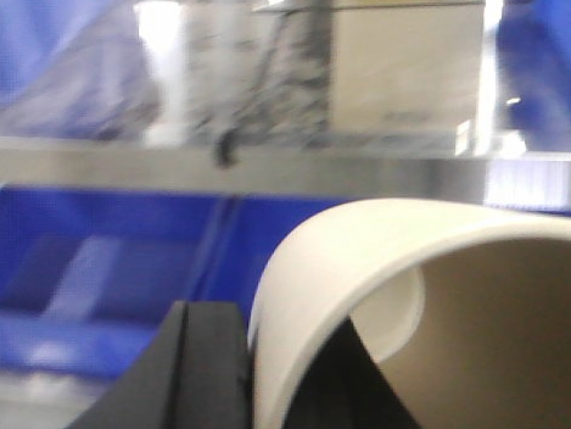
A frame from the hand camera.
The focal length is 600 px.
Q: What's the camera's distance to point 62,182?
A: about 62.3 cm
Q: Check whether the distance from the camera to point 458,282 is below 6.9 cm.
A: no
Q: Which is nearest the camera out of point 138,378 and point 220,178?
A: point 138,378
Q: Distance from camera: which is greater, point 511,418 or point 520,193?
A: point 520,193
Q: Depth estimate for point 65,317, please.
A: about 111.1 cm
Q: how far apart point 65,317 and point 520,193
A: about 85.2 cm
